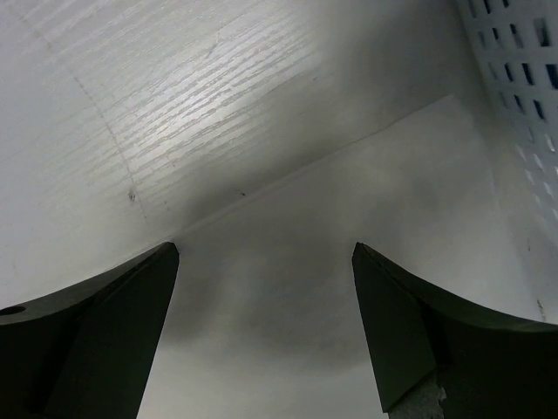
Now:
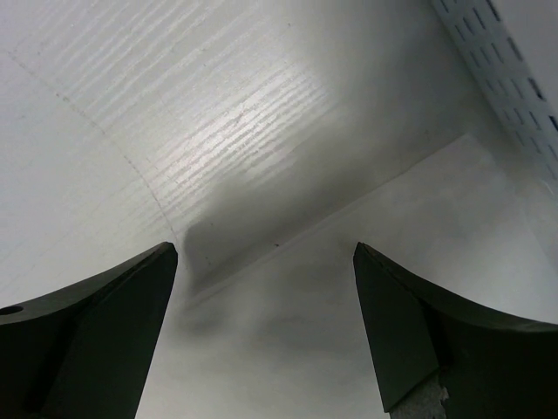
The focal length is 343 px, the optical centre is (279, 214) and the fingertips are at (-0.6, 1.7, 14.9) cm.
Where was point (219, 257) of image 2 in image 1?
[179, 203]
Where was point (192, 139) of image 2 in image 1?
[157, 67]
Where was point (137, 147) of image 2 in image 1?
[93, 69]
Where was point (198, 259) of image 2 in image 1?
[155, 203]
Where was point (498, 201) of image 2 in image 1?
[472, 166]
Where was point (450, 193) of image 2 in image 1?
[427, 155]
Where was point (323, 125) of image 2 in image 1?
[305, 67]
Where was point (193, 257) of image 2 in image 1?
[150, 201]
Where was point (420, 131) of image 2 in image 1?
[404, 86]
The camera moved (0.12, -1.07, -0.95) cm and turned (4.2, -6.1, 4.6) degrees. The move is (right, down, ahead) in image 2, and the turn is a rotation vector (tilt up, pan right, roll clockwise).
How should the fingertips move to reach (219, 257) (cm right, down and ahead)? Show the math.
Same point in image 1: (179, 203)
Lens distortion: small
Corrected for the turn = (179, 203) rotated by (-4.2, 6.1, -4.6) degrees = (218, 235)
Shift in y = 235 - 257 = -22 px
Pixels from centre = 235 - 214 = 21 px
Depth = (focal length * move down - pixels from centre * move ahead) / shift = (343 * (-1.07) - 21 * (-0.95)) / (-22) = (-367.01 - (-19.95)) / (-22) = -347.06 / (-22) = 15.8 cm
Right of the camera = (x - centre x) * depth / focal length = (219 - 279) * 15.8 / 343 = -2.8 cm
Down from the camera = (y - centre y) * depth / focal length = (257 - 214) * 15.8 / 343 = 2.0 cm
From the fingertips = (right, down, depth) - fingertips = (-2.8, 2.0, 15.8) - (-0.6, 1.7, 14.9) = (-2.2, 0.3, 0.9) cm
Would closing now pinch that exact spot? maybe
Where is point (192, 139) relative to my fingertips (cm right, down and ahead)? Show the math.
Same point in image 1: (157, 67)
Lens distortion: small
Corrected for the turn = (157, 67) rotated by (-4.2, 6.1, -4.6) degrees = (190, 108)
Shift in y = 108 - 139 = -31 px
Pixels from centre = 108 - 214 = -106 px
Depth = (focal length * move down - pixels from centre * move ahead) / shift = (343 * (-1.07) - (-106) * (-0.95)) / (-31) = (-367.01 - 100.7) / (-31) = -467.71 / (-31) = 15.1 cm
Right of the camera = (x - centre x) * depth / focal length = (192 - 279) * 15.1 / 343 = -3.8 cm
Down from the camera = (y - centre y) * depth / focal length = (139 - 214) * 15.1 / 343 = -3.3 cm
From the fingertips = (right, down, depth) - fingertips = (-3.8, -3.3, 15.1) - (-0.6, 1.7, 14.9) = (-3.2, -5.0, 0.2) cm
Would closing now pinch that exact spot? no
